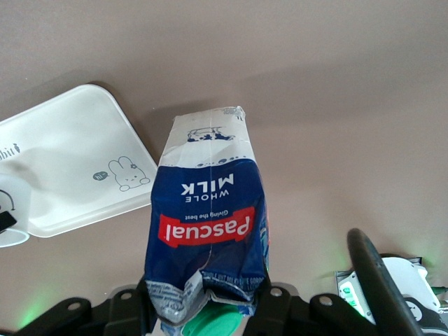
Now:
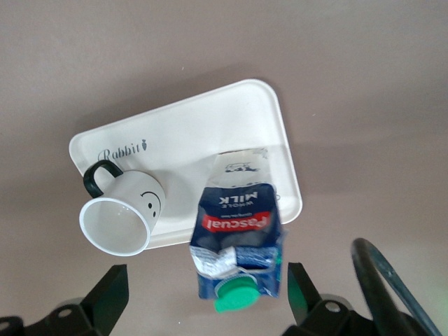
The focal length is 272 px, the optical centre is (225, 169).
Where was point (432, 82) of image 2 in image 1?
[241, 73]
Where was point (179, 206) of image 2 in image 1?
[67, 196]
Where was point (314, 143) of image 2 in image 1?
[163, 132]
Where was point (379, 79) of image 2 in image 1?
[197, 74]
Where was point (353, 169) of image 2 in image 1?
hidden
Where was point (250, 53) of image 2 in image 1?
[81, 61]
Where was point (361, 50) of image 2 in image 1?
[174, 51]
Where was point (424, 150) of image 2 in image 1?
[255, 129]
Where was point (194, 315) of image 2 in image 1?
[116, 285]
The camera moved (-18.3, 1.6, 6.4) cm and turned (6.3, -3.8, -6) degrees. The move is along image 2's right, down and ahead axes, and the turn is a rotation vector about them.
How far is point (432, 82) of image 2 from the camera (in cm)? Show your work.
In image 1: (241, 73)
Lens distortion: small
Corrected for the turn = (241, 73) rotated by (-6.3, 3.8, 6) degrees = (267, 108)
Parallax in x = 267 - 432 = -165 px
Pixels from centre = 267 - 225 = 42 px
Depth = (focal length * move right - pixels from centre * move ahead) / parallax = (272 * (-18.3) - 42 * 6.4) / (-165) = (-4977.6 - 268.8) / (-165) = -5246.4 / (-165) = 31.8 cm
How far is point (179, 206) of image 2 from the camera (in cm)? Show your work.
In image 1: (67, 196)
Lens distortion: small
Corrected for the turn = (67, 196) rotated by (-6.3, 3.8, 6) degrees = (85, 210)
Parallax in x = 85 - 179 = -94 px
Pixels from centre = 85 - 225 = -140 px
Depth = (focal length * move right - pixels from centre * move ahead) / parallax = (272 * (-18.3) - (-140) * 6.4) / (-94) = (-4977.6 - (-896)) / (-94) = -4081.6 / (-94) = 43.4 cm
